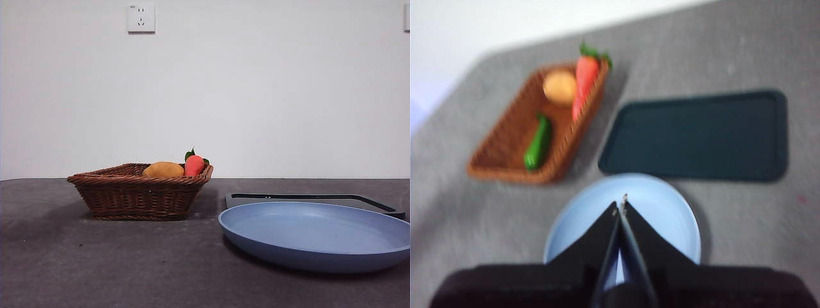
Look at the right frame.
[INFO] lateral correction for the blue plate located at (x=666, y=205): Right.
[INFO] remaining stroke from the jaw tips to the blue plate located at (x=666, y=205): 0.23 m.
